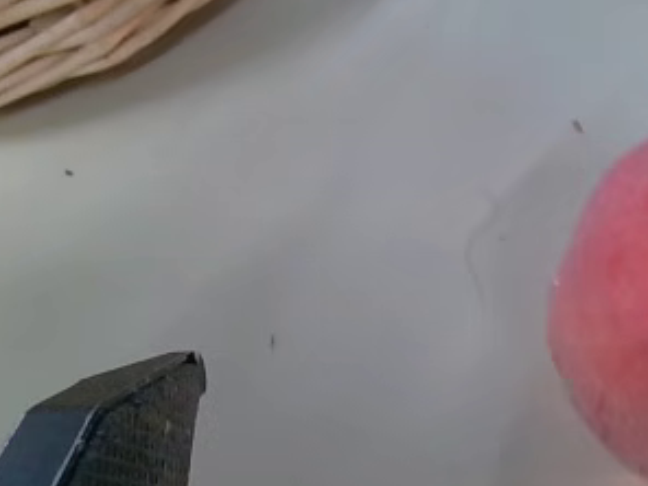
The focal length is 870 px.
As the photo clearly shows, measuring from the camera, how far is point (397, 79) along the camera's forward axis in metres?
0.264

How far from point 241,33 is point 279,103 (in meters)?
0.042

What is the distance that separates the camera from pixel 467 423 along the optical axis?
0.167 m

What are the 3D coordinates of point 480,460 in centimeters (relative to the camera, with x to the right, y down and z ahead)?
(3.0, 4.2, 16.0)

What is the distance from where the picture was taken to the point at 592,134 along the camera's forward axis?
23.5cm

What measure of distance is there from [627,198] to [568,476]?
53 mm

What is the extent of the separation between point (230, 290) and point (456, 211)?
0.194 feet

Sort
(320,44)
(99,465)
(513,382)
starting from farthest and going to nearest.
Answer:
(320,44)
(513,382)
(99,465)

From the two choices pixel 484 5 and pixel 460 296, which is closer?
pixel 460 296

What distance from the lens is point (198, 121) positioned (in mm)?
257

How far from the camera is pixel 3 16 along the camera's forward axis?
0.231 metres

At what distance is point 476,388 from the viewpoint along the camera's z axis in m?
0.174

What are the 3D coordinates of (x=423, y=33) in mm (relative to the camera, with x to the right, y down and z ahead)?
(32, -66, 282)

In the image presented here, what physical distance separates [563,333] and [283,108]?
126mm

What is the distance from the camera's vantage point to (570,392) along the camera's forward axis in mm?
169

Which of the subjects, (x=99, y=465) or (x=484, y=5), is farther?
(x=484, y=5)

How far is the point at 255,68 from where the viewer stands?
0.274 meters

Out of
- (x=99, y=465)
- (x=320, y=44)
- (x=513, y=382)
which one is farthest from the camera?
(x=320, y=44)

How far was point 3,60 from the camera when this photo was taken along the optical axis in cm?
23.6

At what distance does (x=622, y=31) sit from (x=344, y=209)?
0.393 feet

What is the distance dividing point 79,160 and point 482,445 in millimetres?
143

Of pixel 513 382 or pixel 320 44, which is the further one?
pixel 320 44

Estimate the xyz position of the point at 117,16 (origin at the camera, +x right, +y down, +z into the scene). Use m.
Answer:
(-0.055, -0.060, 0.248)
